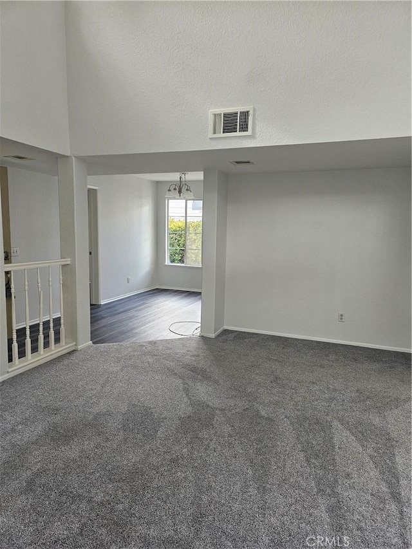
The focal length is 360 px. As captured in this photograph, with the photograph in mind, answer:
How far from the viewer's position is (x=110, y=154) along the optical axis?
11.9ft

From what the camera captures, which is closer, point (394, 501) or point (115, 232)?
point (394, 501)

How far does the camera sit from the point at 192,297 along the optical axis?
24.5 feet

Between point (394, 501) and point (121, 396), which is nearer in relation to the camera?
point (394, 501)

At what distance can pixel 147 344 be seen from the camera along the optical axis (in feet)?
14.2

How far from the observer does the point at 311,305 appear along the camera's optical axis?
4.53 m

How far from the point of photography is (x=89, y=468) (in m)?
2.06

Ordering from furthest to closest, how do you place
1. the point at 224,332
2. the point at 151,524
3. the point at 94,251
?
the point at 94,251, the point at 224,332, the point at 151,524

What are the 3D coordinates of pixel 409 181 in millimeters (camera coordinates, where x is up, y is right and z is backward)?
(1022, 2239, -3984)

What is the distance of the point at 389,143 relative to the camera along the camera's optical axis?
2918 mm

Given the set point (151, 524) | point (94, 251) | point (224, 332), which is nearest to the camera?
point (151, 524)

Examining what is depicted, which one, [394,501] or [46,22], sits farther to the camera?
[46,22]

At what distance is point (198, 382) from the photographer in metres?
3.23

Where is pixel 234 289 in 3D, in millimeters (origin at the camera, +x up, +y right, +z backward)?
(-208, 377, -4867)

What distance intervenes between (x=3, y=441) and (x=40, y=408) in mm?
431

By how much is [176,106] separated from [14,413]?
287cm

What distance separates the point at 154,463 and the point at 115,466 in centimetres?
22

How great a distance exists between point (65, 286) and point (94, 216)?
278 cm

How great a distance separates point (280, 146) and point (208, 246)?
5.42ft

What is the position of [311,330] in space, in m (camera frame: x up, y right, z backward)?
(-0.71, 1.33, -4.58)

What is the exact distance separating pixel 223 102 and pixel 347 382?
2.75 m

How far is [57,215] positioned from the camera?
559 centimetres

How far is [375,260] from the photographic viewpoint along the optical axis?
4.20 metres
